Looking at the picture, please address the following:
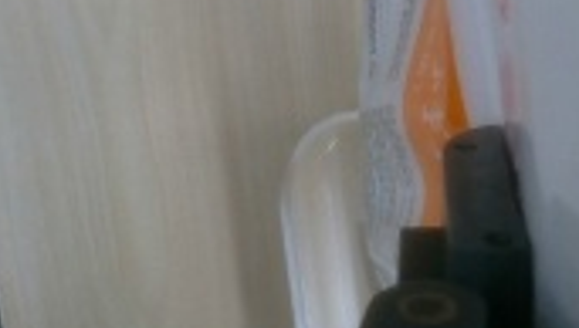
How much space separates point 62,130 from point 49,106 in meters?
0.011

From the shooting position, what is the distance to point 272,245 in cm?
33.9

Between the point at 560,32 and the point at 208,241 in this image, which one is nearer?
the point at 560,32

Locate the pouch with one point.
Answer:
(482,52)

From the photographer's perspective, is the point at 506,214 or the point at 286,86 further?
the point at 286,86

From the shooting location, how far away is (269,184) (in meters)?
0.335

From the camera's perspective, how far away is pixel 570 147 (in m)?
0.067

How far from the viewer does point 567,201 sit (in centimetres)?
6.9

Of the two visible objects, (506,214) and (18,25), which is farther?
(18,25)

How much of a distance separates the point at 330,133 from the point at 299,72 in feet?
0.146

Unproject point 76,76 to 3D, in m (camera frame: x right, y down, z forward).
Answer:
(-0.087, -0.037, 0.331)

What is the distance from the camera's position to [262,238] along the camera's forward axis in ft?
1.111

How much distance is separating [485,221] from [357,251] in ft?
0.827

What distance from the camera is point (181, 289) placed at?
1.126 feet

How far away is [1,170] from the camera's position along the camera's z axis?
1.109ft

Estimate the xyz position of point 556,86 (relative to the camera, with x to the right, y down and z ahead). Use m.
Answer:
(0.026, -0.007, 0.067)

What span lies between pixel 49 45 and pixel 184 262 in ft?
0.354

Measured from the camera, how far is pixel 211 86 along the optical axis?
0.329 meters
